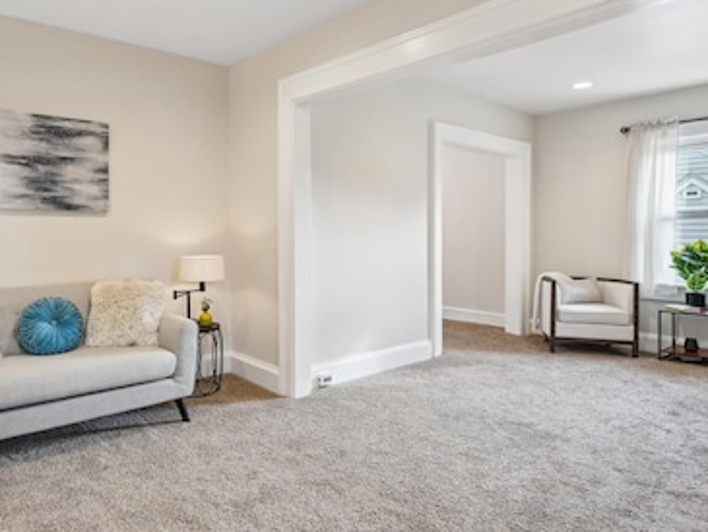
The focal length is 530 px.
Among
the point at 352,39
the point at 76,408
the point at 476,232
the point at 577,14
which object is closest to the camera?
the point at 577,14

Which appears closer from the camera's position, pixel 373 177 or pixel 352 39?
pixel 352 39

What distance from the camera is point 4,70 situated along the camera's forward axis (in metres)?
3.12

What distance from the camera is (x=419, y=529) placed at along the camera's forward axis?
7.50ft

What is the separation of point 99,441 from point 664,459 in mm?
3105

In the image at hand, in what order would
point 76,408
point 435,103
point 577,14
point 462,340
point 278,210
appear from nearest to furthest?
point 577,14
point 76,408
point 278,210
point 435,103
point 462,340

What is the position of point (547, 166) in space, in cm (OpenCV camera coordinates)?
(225, -122, 664)

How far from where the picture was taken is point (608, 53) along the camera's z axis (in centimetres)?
446

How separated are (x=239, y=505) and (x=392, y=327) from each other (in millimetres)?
2679

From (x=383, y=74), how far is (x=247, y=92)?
1.48 metres

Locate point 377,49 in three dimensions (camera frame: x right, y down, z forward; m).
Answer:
(0.12, -1.32, 3.19)

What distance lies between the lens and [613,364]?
5266mm

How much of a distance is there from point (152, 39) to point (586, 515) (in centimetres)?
385

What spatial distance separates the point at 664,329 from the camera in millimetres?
6027

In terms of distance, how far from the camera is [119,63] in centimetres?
366

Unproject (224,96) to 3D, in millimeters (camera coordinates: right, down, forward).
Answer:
(-1132, -1464, 4359)

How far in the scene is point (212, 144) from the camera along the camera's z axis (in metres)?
4.29

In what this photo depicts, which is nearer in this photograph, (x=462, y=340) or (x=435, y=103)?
(x=435, y=103)

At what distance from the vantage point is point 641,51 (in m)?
4.45

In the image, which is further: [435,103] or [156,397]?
[435,103]

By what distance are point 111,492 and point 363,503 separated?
117 centimetres

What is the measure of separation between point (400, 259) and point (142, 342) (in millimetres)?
2454

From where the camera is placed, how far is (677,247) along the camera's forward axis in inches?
232
